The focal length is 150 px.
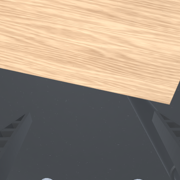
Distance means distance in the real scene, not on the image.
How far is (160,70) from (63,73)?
21.7cm

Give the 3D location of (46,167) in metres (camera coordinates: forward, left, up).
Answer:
(1.364, 0.415, -0.735)

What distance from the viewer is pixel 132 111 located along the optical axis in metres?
1.135

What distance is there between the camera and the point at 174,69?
1.053 ft

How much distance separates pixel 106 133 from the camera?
1210mm

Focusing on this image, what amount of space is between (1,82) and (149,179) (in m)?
1.525

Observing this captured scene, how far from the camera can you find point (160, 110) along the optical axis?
1.120m

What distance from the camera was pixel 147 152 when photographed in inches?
49.06

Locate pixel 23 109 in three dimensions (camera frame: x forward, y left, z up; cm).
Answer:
(118.2, 55.1, -16.2)

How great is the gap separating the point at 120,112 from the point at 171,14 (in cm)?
91.7

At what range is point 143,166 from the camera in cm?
129.5

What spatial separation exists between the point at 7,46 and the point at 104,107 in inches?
35.32

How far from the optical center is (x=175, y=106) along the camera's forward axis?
3.619 ft

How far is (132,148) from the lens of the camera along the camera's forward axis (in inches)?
48.84

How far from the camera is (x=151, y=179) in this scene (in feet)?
4.379

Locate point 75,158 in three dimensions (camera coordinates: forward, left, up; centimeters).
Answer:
(131.0, 13.4, -62.1)
